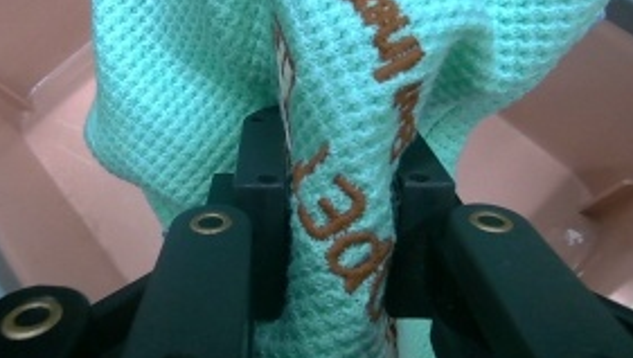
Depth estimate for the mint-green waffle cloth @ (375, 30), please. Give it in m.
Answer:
0.074m
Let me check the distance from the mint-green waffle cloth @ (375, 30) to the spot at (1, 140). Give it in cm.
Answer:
22.2cm
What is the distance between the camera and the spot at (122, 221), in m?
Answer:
0.229m
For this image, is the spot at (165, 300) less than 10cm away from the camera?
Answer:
yes
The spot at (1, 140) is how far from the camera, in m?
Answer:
0.226m
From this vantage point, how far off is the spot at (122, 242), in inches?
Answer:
8.9in
